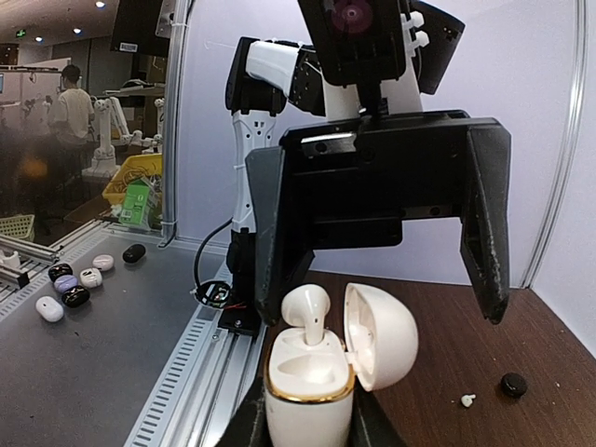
Q: Tell me the distance between the camera and the open charging case at (307, 382).
A) 3.4 centimetres
B) 6.7 centimetres
A: B
Q: Please determine how far apart the point at (455, 82) and the point at (129, 34) are.
A) 46.7 centimetres
B) 79.3 centimetres
A: B
Q: Distance of the point at (129, 34) from the lens?
A) 29.7 centimetres
B) 257.5 centimetres
C) 125.4 centimetres
D) 61.0 centimetres
A: D
Q: please estimate depth for the point at (268, 309)
A) 10.6 centimetres
B) 20.2 centimetres
A: A
Q: Which of the point at (163, 311) and the point at (455, 82) is at the greater distance from the camera?
A) the point at (163, 311)
B) the point at (455, 82)
A: B
Q: From where this photo was taken, how far away is the point at (186, 108)?
A) 41.7 centimetres
B) 65.8 centimetres
C) 16.7 centimetres
D) 26.4 centimetres
A: B
Q: Tell me the distance from the viewpoint to the point at (337, 68).
A) 131.0 centimetres
B) 59.9 centimetres
C) 27.4 centimetres
D) 12.5 centimetres
A: D
